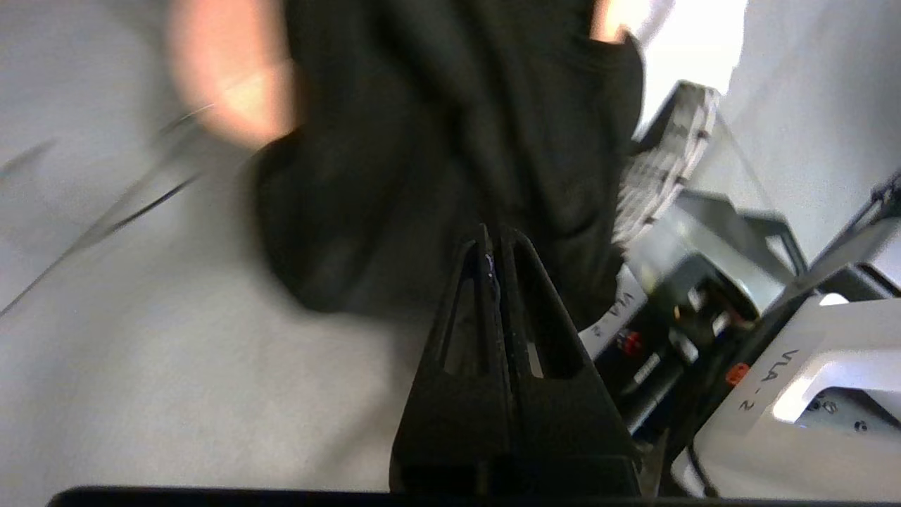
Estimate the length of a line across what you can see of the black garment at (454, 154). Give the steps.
Real size ≈ 23.3 cm
Endpoints: (274, 143), (622, 166)
Size in pixels = √((622 - 274)² + (166 - 143)²) = 349 px
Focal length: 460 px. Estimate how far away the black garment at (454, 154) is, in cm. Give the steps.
Depth = focal length · real size / size in pixels = 460 · 23.3 / 349 = 30.7 cm
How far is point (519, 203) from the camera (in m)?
0.317
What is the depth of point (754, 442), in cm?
31.7
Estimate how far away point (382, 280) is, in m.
0.288
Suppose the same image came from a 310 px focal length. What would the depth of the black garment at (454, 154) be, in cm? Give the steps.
Depth = focal length · real size / size in pixels = 310 · 23.3 / 349 = 20.7 cm
